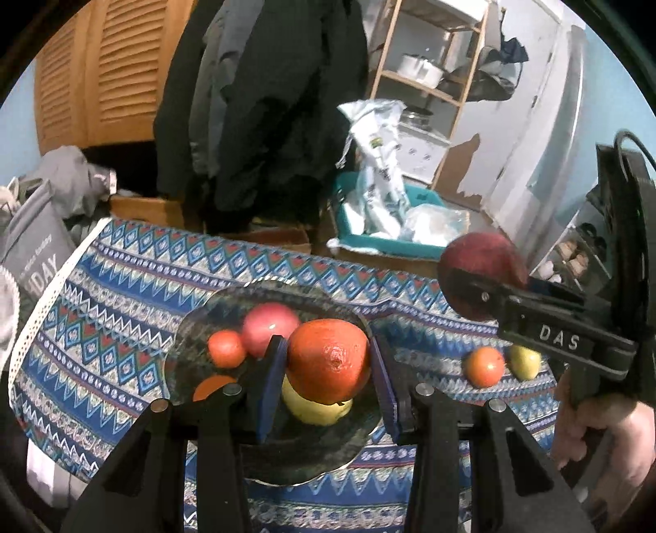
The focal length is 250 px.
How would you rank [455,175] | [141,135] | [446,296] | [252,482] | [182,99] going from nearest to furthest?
1. [446,296]
2. [252,482]
3. [182,99]
4. [141,135]
5. [455,175]

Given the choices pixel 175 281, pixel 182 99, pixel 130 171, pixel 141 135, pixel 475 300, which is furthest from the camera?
pixel 130 171

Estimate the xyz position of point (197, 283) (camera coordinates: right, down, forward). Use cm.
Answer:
(-19.1, 1.0, 34.1)

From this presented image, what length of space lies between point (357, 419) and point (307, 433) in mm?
60

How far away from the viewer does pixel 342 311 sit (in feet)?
1.033

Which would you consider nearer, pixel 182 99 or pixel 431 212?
pixel 182 99

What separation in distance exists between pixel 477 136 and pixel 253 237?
160.2 centimetres

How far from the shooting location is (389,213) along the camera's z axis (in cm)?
59.6

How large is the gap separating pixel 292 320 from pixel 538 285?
0.251 m

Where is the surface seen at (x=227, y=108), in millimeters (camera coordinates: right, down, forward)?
(-196, -333, 390)

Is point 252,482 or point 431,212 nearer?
point 252,482

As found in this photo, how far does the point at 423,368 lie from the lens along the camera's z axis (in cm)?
30.7

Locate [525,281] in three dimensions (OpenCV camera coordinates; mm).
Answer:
(139, 4, 136)

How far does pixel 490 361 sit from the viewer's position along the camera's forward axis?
0.302m

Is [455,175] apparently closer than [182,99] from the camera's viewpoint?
No

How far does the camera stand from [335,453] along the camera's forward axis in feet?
0.763

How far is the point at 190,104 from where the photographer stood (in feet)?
1.269

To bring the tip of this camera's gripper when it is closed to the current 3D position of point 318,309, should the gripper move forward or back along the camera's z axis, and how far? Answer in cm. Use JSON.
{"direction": "forward", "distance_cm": 20.1}

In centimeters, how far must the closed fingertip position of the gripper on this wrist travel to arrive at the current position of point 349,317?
18.2

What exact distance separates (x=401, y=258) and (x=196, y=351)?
469 millimetres

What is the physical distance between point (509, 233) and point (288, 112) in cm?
180.6

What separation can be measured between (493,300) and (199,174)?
2.032 feet

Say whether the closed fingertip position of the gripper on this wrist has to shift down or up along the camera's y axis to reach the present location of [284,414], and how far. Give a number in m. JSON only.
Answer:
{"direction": "down", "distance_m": 0.123}

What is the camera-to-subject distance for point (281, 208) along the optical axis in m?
0.711

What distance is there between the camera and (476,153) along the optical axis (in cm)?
139.4

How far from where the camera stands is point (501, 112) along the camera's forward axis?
44.29 inches

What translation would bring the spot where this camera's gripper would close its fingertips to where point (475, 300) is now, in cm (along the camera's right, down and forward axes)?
(8.9, -2.1, 0.1)
